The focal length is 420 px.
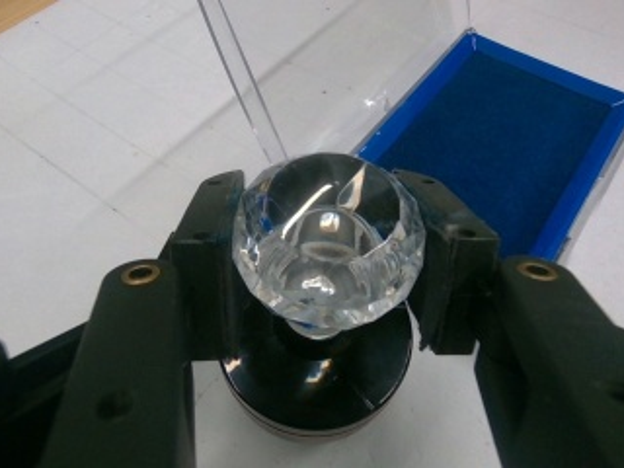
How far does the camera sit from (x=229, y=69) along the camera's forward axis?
0.225 metres

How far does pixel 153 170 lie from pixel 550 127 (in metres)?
0.175

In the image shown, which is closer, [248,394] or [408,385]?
[248,394]

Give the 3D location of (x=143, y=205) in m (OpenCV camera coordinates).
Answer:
(-0.073, -0.012, 0.179)

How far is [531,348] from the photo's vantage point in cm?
6.4

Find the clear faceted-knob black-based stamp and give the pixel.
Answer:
[326,250]

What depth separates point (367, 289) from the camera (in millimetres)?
84

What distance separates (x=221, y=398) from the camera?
139mm

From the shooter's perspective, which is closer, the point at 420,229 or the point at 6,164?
the point at 420,229

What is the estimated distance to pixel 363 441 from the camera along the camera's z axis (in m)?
0.133

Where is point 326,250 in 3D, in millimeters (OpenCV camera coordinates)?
(3, 3, 85)

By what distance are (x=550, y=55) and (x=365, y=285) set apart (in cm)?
21.7

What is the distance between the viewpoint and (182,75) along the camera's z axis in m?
0.223

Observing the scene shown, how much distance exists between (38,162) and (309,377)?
168mm

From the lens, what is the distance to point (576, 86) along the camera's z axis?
197mm

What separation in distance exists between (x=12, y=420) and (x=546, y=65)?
0.235 meters

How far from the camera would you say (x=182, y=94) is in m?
0.215

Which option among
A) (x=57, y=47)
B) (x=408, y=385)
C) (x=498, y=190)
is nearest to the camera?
(x=408, y=385)
